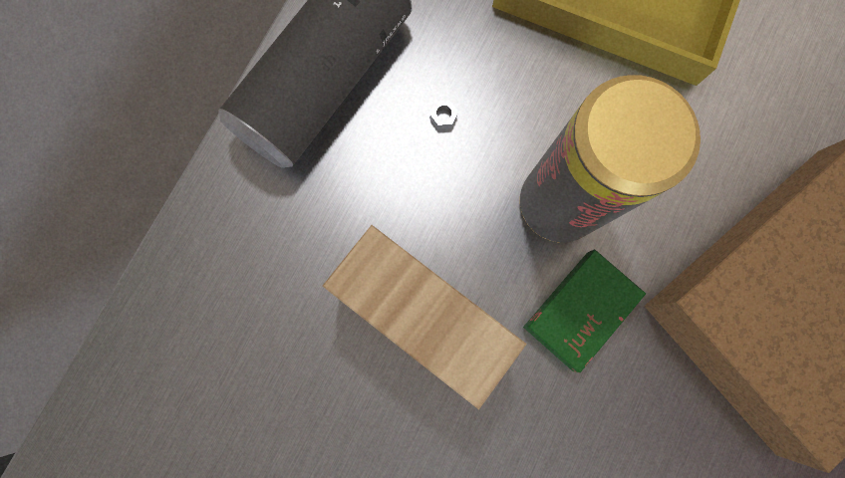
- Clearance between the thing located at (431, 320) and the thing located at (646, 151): 2.6 in
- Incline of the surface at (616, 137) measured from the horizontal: 0 degrees
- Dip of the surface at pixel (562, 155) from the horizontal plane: 90 degrees
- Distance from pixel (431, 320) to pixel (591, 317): 4.3 in
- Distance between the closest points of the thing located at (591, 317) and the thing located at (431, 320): 0.6 in
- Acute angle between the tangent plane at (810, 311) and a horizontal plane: 0 degrees
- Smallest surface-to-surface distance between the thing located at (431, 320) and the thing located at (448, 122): 3.4 in
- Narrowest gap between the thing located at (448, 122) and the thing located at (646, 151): 2.3 in
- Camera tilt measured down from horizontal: 81 degrees
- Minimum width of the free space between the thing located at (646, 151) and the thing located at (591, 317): 0.4 in
